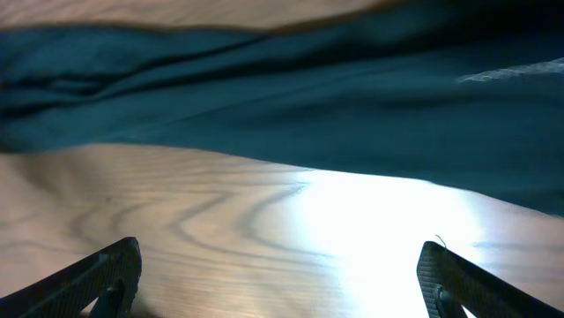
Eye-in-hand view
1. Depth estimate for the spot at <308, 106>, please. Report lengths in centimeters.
22.7 cm
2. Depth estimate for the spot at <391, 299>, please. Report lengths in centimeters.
26.0 cm
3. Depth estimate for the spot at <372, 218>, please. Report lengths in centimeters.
24.0 cm
